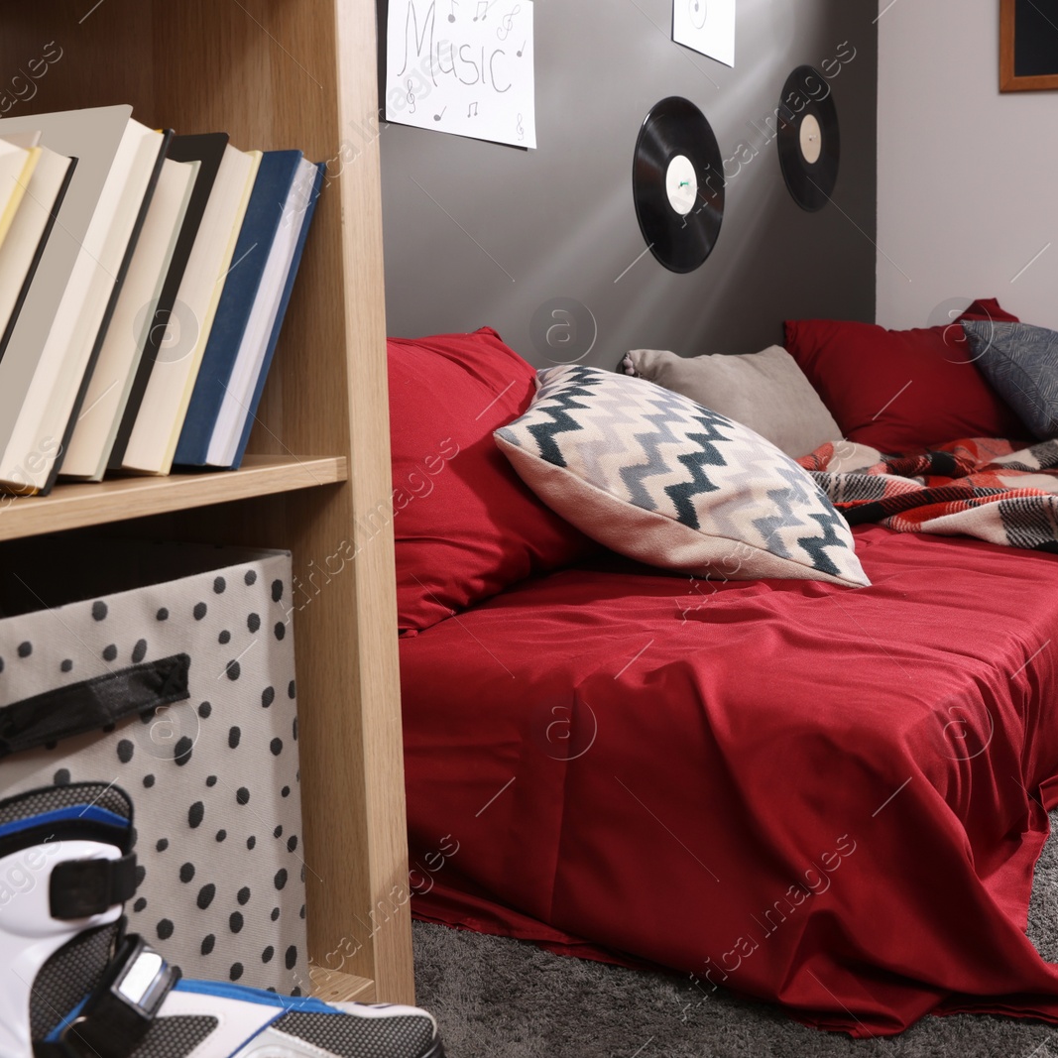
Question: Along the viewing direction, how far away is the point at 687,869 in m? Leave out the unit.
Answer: 1.51

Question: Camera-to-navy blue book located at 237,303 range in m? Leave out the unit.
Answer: 1.16

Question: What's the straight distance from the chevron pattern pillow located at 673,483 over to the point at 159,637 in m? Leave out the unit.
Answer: 0.77

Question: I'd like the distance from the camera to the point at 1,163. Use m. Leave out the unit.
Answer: 1.07

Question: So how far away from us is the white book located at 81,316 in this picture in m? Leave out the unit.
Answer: 1.10

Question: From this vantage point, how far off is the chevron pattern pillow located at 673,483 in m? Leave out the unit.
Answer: 1.82

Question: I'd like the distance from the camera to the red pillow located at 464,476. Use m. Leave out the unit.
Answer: 1.77

